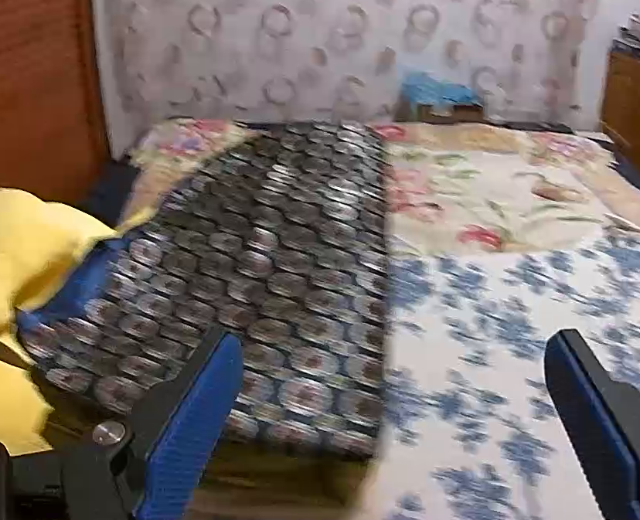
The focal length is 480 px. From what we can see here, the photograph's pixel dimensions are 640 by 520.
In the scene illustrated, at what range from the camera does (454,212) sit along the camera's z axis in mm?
974

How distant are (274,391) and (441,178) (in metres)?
1.010

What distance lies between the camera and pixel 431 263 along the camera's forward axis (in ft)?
1.238

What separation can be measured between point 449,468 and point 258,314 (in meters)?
0.136

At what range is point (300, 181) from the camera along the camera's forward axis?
1.147 feet

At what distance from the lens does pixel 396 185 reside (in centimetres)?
108.6

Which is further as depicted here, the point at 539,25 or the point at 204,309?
the point at 539,25

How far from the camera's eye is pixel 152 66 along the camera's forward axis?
6.192ft

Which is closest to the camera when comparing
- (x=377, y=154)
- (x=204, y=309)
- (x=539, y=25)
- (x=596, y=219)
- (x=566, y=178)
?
(x=204, y=309)

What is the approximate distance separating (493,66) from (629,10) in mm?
782

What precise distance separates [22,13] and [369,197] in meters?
0.847

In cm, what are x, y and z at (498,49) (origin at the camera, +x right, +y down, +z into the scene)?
(75.5, -90.5, 181.8)

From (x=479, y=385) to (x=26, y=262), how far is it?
1.473ft

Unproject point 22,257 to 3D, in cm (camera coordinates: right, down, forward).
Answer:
(-32.1, 0.5, 44.1)

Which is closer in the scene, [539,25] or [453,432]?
[453,432]

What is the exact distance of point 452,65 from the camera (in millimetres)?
1870

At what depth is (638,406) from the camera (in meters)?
0.072

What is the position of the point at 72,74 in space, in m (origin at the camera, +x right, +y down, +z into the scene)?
(-0.593, -0.408, 0.948)

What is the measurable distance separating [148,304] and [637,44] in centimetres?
222.0

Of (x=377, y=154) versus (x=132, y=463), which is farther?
(x=377, y=154)

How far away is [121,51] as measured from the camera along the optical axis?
72.72 inches

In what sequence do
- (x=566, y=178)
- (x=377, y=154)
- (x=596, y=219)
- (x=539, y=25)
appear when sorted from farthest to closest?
(x=539, y=25)
(x=566, y=178)
(x=596, y=219)
(x=377, y=154)

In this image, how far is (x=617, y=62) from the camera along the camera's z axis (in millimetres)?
1760
